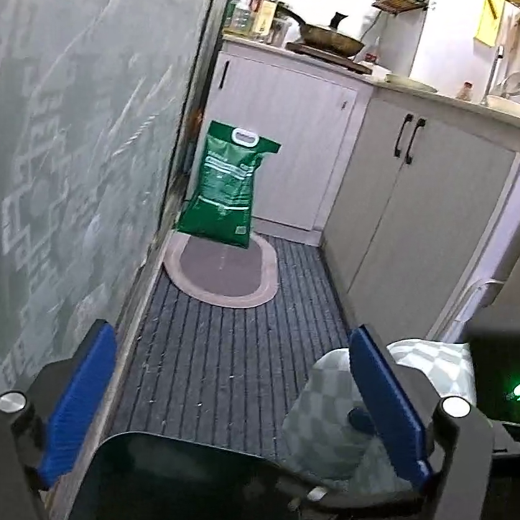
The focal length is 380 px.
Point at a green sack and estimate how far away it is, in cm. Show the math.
Position in the image: (218, 212)
Edges: (211, 239), (245, 130)
Size in the image = sqrt((245 - 211)^2 + (239 - 130)^2) = 114 px
Physical size ≈ 42.1 cm
Distance from the camera = focal length * physical size / size in the image = 380 * 42.1 / 114 = 140.3 cm
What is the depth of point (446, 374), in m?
0.310
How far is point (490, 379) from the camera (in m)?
0.098
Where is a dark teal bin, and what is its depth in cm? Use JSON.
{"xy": [152, 496], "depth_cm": 40.6}
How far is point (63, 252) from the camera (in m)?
0.325
